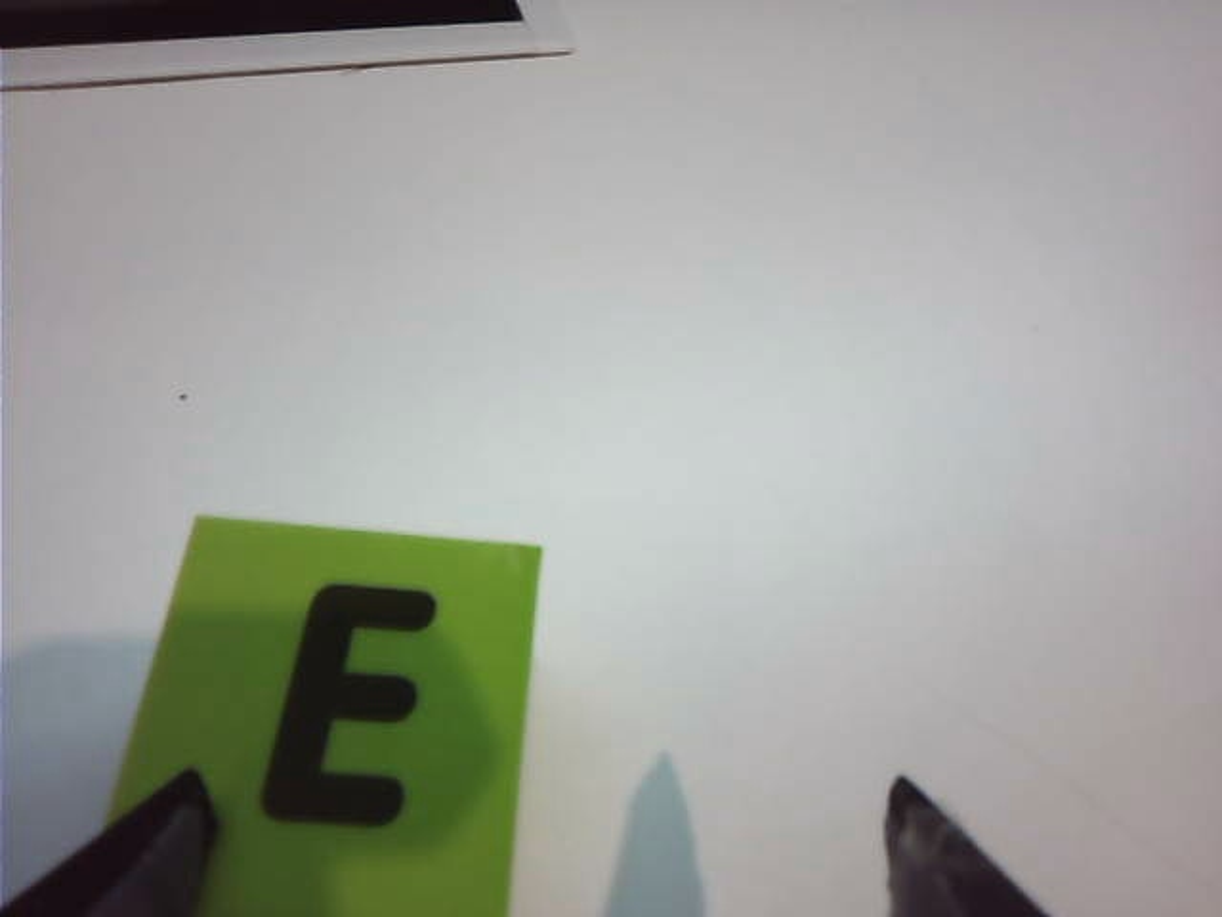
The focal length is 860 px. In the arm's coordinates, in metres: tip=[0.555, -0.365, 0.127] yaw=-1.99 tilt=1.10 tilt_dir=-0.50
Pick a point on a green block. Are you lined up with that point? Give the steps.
Green block: pixel (396, 822)
Going straight down, the gripper lands at: (530, 839)
Offset right in the picture ≈ -0.017 m
Offset up in the picture ≈ 0.001 m
Picture right, in the arm's axes = (cos(yaw), sin(yaw)) = (cos(-1.99), sin(-1.99)) = (-0.407, -0.913)
Picture up, in the arm's axes = (-sin(yaw), cos(yaw)) = (0.913, -0.407)
Move = offset right * picture right + offset up * picture up = -0.017 * (-0.407, -0.913) + 0.001 * (0.913, -0.407) = (0.008, 0.015) m
Target = tip + move = (0.555, -0.365) + (0.008, 0.015) = (0.563, -0.350) m
Distance to move = sqrt(0.008^2 + 0.015^2) = 0.017 m
Lined up (within 0.02 m)? 0.017 < 0.02, so yes
